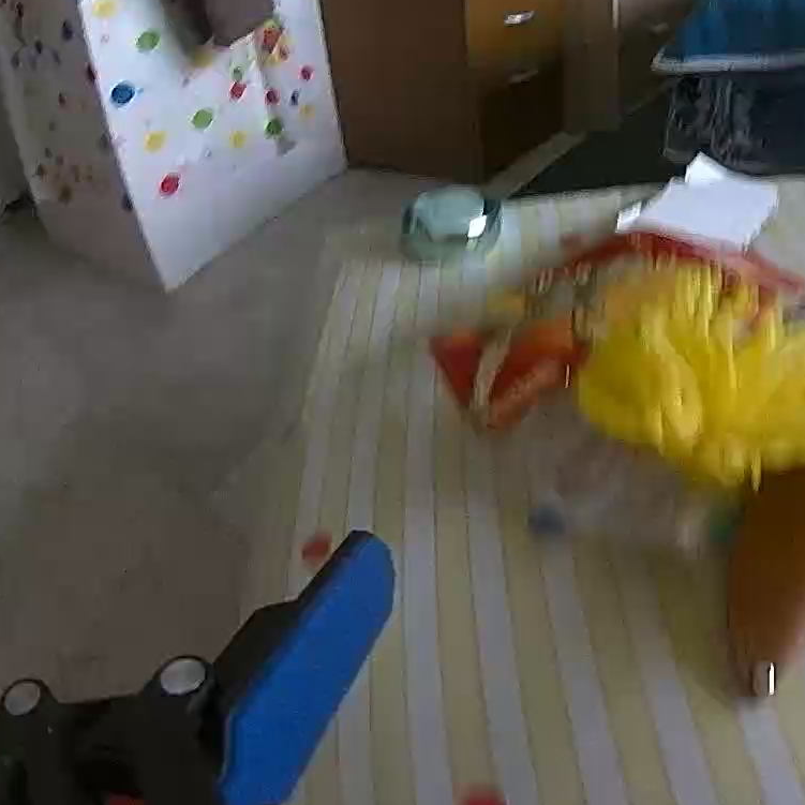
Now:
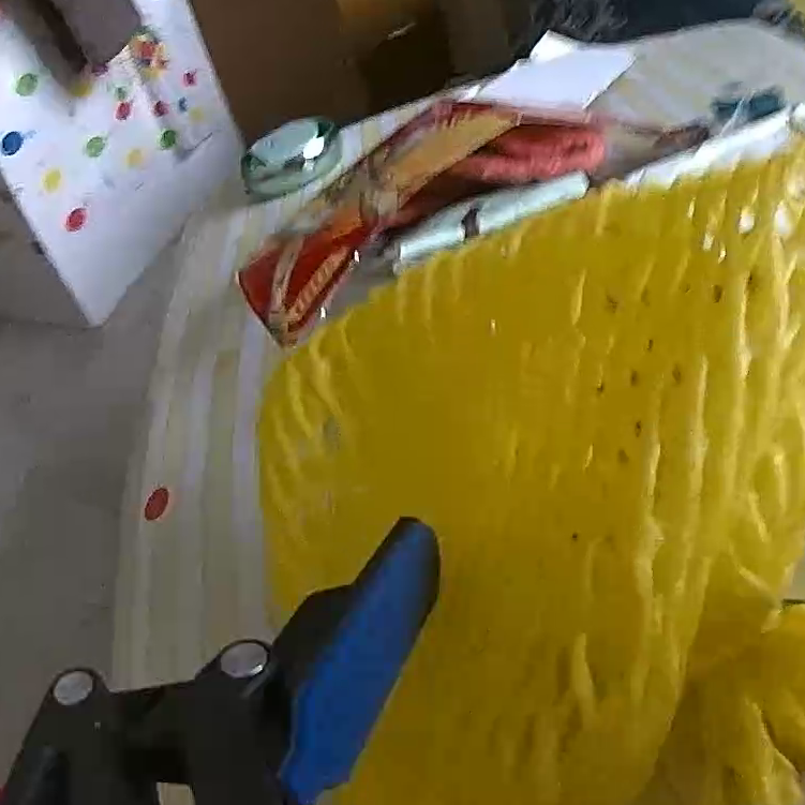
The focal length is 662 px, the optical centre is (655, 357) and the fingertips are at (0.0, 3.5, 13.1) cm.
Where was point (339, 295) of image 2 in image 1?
[545, 408]
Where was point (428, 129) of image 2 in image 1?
[631, 259]
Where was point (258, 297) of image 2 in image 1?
[462, 383]
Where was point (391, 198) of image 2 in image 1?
[605, 330]
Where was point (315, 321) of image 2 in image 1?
[519, 427]
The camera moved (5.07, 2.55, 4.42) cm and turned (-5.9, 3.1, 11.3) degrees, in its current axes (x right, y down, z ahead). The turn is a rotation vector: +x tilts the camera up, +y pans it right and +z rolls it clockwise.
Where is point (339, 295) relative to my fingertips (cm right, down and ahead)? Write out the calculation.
In image 1: (545, 408)
Lens distortion: too large to triangulate
Depth by eye ≈ 20.3 cm
Right of the camera ≈ -10.6 cm
Down from the camera ≈ -2.1 cm
Offset = (right, down, depth) - fingertips = (-10.6, -2.1, 20.3) - (0.0, 3.5, 13.1) = (-10.6, -5.6, 7.2) cm
Between the fingers? no
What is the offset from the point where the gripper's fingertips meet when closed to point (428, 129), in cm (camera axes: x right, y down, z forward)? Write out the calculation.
In image 1: (631, 259)
Lens distortion: too large to triangulate
Depth by eye ≈ 24.0 cm
Right of the camera ≈ -9.0 cm
Down from the camera ≈ -9.0 cm
Offset = (right, down, depth) - fingertips = (-9.0, -9.0, 24.0) - (0.0, 3.5, 13.1) = (-9.0, -12.5, 10.9) cm
Between the fingers? no
